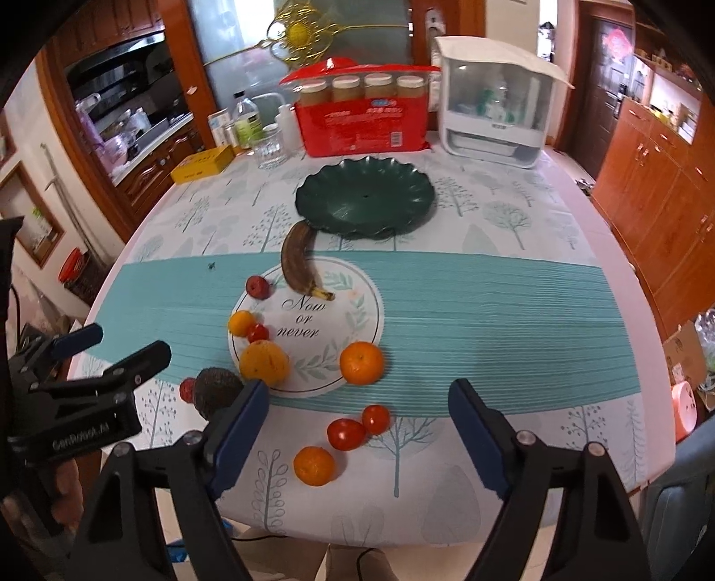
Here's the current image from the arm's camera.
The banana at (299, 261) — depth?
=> 352 mm
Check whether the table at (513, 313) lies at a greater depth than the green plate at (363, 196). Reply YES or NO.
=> NO
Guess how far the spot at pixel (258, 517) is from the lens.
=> 209 mm
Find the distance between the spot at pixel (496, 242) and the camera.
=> 382 mm
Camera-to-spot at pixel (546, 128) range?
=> 399 mm
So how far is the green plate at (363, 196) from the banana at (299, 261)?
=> 192 mm
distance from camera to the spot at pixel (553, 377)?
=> 260 mm
